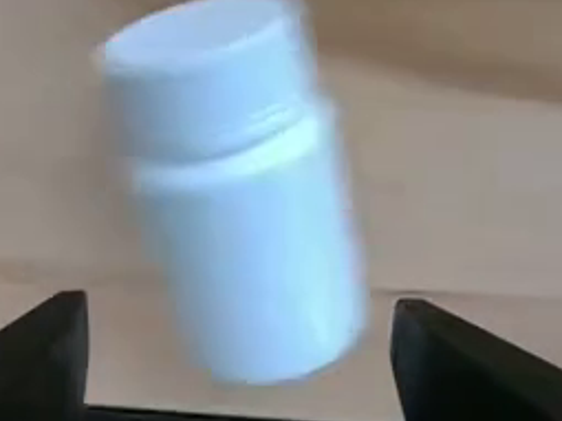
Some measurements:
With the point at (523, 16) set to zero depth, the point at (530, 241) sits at 4 cm.
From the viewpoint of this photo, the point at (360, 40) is 17 cm away.
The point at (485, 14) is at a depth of 17 cm.
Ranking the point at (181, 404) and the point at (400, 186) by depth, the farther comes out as the point at (181, 404).
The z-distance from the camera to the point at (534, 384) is 8 cm.
